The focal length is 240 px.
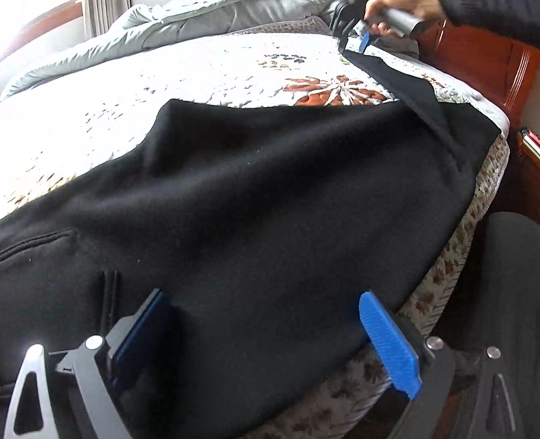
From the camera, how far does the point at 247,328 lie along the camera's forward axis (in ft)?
0.332

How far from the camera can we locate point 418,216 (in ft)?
0.490

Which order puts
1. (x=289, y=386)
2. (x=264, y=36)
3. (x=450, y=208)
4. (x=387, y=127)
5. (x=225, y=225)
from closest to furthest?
(x=289, y=386), (x=225, y=225), (x=450, y=208), (x=387, y=127), (x=264, y=36)

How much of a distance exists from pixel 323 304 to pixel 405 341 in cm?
4.9

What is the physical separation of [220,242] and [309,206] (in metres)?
0.058

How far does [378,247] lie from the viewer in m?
0.132

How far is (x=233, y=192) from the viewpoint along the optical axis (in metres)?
0.143

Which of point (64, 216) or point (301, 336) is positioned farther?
point (64, 216)

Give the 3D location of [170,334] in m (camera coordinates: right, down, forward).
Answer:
(-0.046, 0.053, 0.097)

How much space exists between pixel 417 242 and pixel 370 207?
39 millimetres

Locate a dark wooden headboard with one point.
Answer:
(481, 58)

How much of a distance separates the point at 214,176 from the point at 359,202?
0.095m

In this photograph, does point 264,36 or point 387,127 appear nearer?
point 387,127

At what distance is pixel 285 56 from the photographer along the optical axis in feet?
1.353

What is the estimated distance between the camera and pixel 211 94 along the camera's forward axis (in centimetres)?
27.3

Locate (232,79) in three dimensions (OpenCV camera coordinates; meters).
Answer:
(-0.054, -0.205, 0.310)

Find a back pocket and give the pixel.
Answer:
(26, 269)

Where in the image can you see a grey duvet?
(224, 11)

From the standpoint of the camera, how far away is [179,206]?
0.441 feet

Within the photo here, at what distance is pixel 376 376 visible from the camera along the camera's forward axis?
0.329 ft
